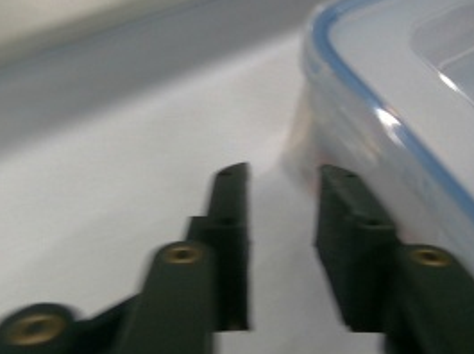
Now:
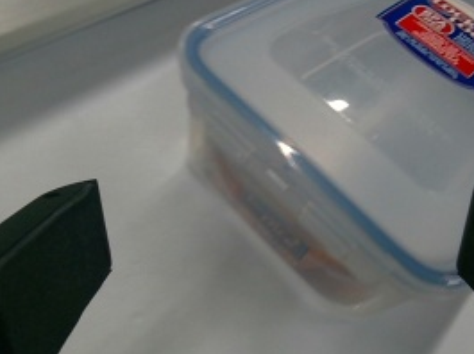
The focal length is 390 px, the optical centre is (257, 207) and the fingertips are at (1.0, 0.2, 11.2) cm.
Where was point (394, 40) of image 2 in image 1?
out of view
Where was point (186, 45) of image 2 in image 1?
[314, 28]
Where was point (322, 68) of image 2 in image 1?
[470, 63]
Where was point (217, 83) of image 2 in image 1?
[346, 71]
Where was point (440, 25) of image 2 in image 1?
out of view
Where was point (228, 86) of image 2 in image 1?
[358, 77]
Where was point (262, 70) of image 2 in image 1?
[398, 62]
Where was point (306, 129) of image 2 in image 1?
[441, 129]
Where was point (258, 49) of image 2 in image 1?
[395, 36]
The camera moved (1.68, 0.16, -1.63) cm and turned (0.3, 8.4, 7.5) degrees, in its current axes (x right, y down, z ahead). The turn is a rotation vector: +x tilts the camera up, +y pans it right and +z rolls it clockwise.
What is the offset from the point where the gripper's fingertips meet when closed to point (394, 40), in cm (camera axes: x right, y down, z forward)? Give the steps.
In image 1: out of view, so can't triangulate
Depth ≈ 14.8 cm
Right of the camera = (x − centre x) × depth ÷ focal length = (394 − 257) × 14.8 ÷ 390 = 5.2 cm
Down from the camera = (y − centre y) × depth ÷ focal length = (40 − 207) × 14.8 ÷ 390 = -6.3 cm
Offset = (right, down, depth) − fingertips = (5.2, -6.3, 14.8) − (1.0, 0.2, 11.2) = (4.2, -6.5, 3.6) cm
Is that point where the fingertips would close? no
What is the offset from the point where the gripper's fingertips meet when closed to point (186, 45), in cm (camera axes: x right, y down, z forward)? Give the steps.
In image 1: (314, 28)
Lens distortion: small
With the camera's turn undone = (314, 28) rotated by (-0.3, -8.4, -7.5) degrees = (233, 29)
Parallax in x = 233 − 186 = 47 px
Pixels from centre = 233 − 257 = -24 px
Depth = (focal length × move right − pixels from centre × move ahead) ÷ parallax = (390 × 1.68 − (-24) × (-1.63)) ÷ 47 = (655.2 − 39.12) ÷ 47 = 616.08 ÷ 47 = 13.1 cm
Right of the camera = (x − centre x) × depth ÷ focal length = (186 − 257) × 13.1 ÷ 390 = -2.4 cm
Down from the camera = (y − centre y) × depth ÷ focal length = (45 − 207) × 13.1 ÷ 390 = -5.4 cm
Offset = (right, down, depth) − fingertips = (-2.4, -5.4, 13.1) − (1.0, 0.2, 11.2) = (-3.4, -5.6, 1.9) cm
Is that point where the fingertips would close? no
